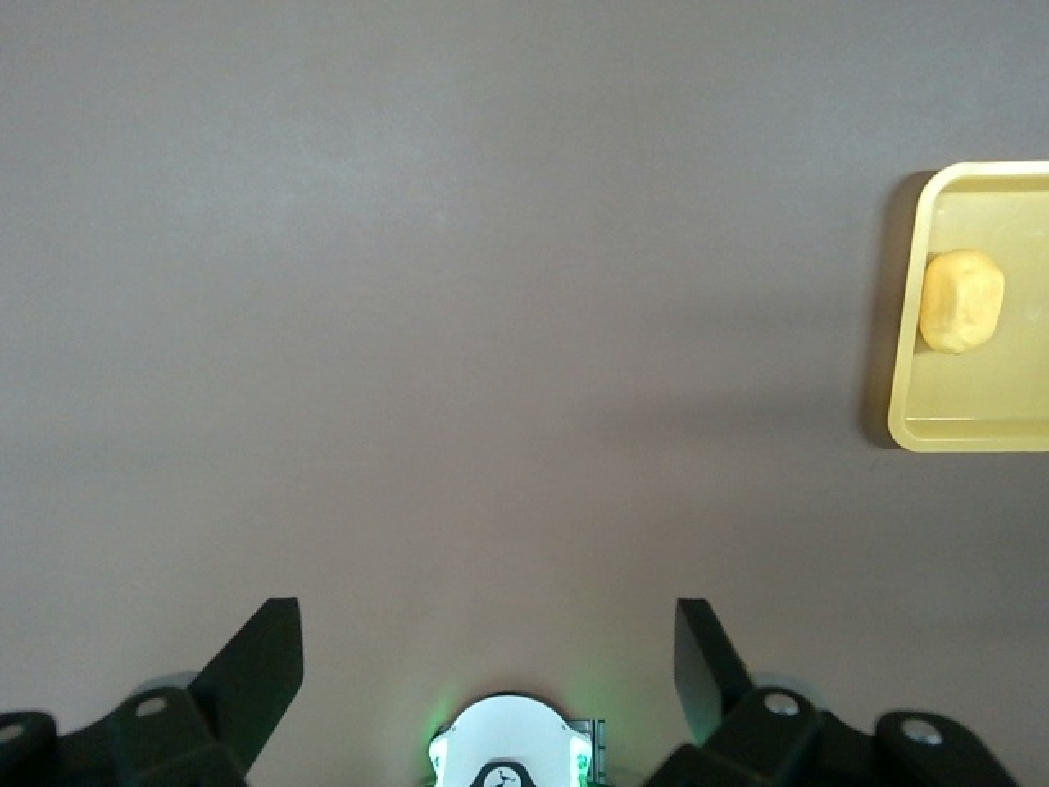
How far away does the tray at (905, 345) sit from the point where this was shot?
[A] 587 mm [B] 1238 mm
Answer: A
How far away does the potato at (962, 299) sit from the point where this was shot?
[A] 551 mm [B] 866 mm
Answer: A
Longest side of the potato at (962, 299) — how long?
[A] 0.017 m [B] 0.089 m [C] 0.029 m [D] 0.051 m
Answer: B
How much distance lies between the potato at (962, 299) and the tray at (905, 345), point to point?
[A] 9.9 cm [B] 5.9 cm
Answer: B
